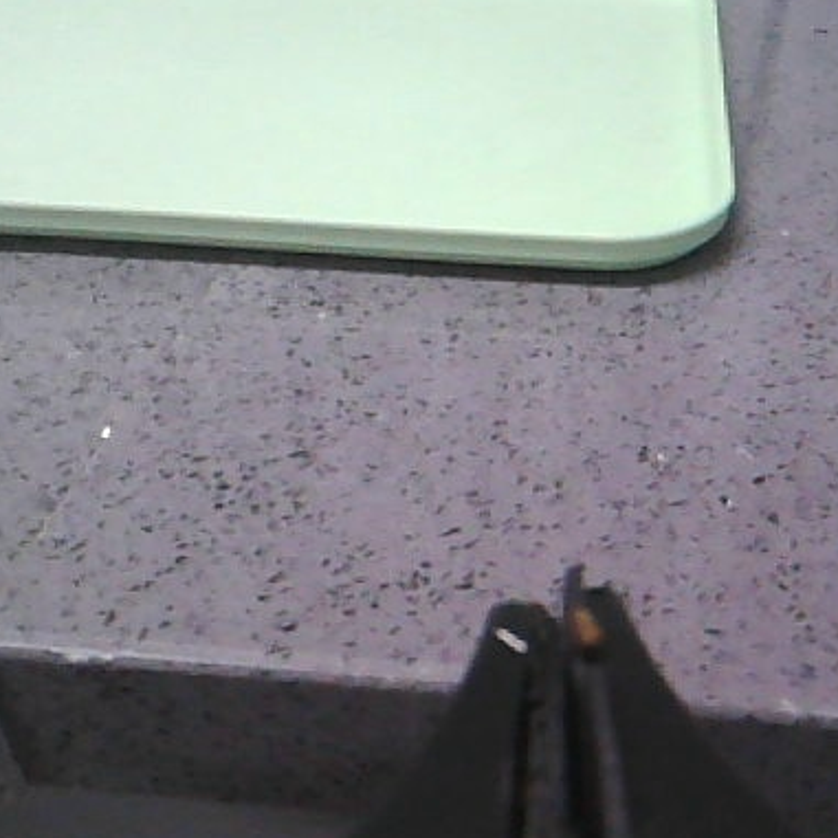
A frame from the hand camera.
Input: Along the gripper's pointing direction, how far is the fingertip plane from the tray @ (517, 108)? Reply in plain English.
Output: 27.8 centimetres ahead.
Input: Side of the tray @ (517, 108) with respect to the end effector: left or right? Reply in plain English.
Output: Looks like left.
